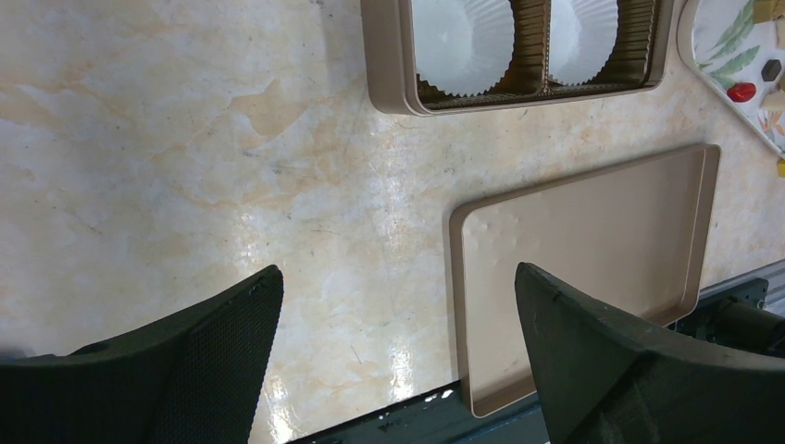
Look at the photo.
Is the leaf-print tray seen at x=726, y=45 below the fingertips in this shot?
No.
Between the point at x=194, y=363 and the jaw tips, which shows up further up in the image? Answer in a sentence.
In the image, the jaw tips appear further up.
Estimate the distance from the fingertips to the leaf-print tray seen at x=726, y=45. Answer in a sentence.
Measured from the fingertips, the leaf-print tray seen at x=726, y=45 is 434 millimetres away.
